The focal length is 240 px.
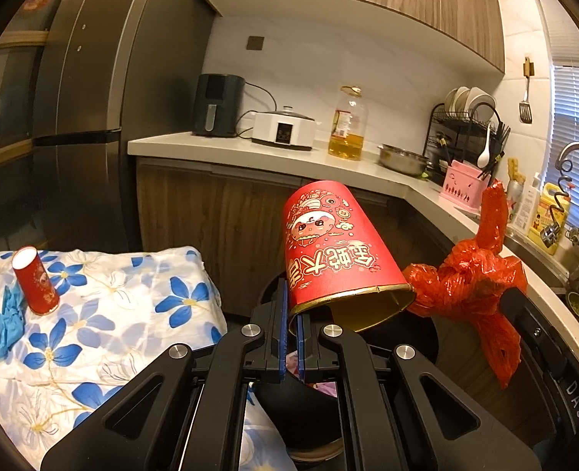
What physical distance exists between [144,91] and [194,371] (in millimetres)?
960

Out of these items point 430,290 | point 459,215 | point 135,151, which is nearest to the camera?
point 430,290

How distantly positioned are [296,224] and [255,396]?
25.0 cm

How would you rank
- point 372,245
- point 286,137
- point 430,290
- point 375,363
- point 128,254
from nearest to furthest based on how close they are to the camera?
point 375,363 → point 372,245 → point 430,290 → point 128,254 → point 286,137

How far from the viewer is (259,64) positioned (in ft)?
3.240

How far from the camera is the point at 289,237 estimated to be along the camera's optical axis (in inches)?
4.96

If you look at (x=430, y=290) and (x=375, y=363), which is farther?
(x=430, y=290)

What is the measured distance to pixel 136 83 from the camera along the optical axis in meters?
0.562

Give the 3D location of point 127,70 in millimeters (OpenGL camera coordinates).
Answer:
(-544, 542, -483)

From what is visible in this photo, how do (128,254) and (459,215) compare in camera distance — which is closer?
(128,254)

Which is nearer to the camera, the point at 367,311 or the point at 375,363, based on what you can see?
the point at 375,363

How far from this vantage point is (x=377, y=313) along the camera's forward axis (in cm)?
13.9

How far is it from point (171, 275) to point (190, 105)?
1.047 meters

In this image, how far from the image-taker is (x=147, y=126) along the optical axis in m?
0.728

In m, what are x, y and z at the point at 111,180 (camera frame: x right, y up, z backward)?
(-0.615, 0.182, -0.614)

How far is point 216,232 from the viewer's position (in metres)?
0.802

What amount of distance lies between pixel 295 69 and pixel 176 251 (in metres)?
1.089

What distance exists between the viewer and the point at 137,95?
599 millimetres

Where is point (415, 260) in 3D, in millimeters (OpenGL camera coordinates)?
(362, -75, -602)

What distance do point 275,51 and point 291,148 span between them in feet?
2.042

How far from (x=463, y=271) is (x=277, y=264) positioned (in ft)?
2.450

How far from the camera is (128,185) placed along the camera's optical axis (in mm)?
714

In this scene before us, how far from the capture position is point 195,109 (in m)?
0.876
